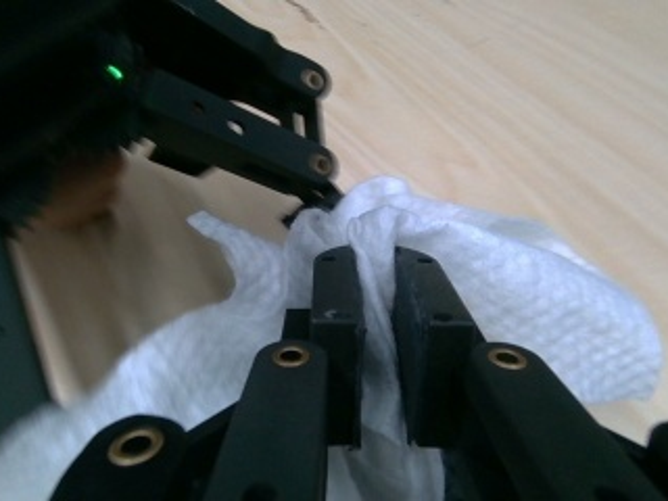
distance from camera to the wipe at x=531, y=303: 0.086 metres
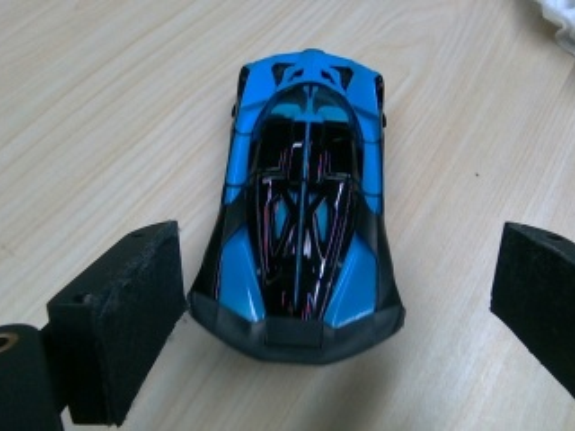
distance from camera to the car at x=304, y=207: 0.139 metres
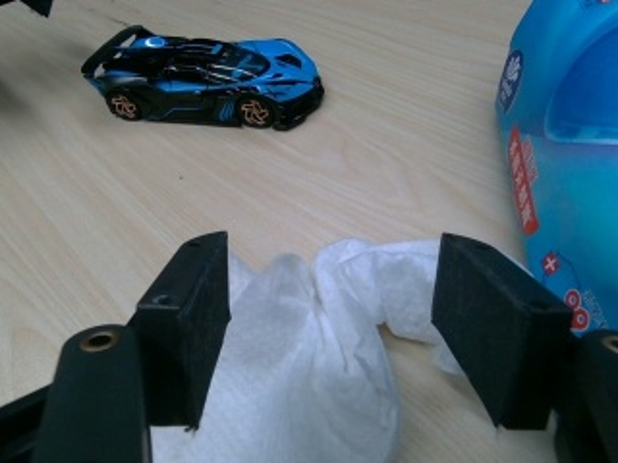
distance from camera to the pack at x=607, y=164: 0.128 metres
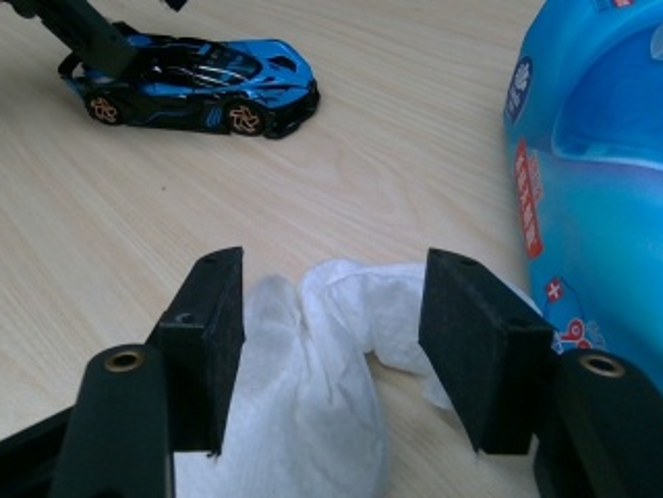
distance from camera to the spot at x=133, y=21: 0.367 metres
